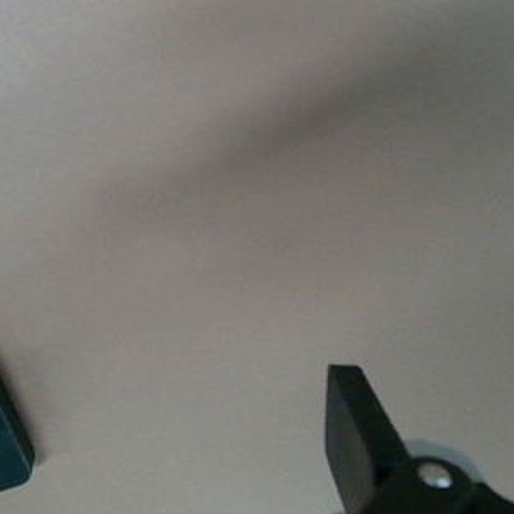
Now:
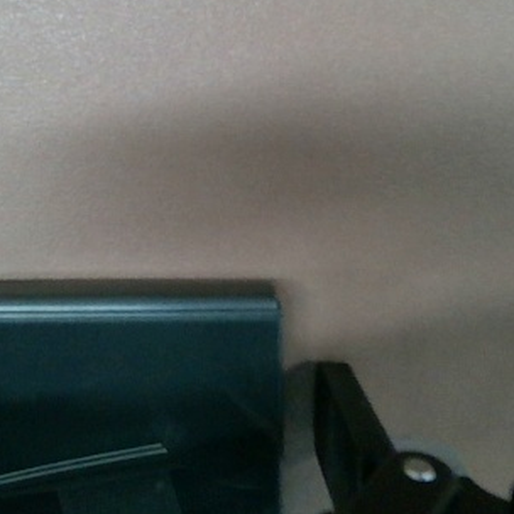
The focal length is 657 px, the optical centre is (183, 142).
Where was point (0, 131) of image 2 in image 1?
out of view
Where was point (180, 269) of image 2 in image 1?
out of view
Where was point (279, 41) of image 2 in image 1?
out of view
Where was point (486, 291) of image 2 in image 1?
[68, 328]
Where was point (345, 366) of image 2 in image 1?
on the gripper
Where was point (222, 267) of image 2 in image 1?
out of view
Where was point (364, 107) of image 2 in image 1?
out of view
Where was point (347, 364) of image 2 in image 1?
on the gripper
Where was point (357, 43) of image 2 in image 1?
out of view
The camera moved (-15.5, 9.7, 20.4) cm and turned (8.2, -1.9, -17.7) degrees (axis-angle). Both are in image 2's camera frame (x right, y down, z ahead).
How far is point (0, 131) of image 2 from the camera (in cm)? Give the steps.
Match in image 1: out of view, so can't triangulate
Depth ≈ 14.3 cm
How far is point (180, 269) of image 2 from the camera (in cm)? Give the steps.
Match in image 1: out of view, so can't triangulate
Depth ≈ 14.5 cm
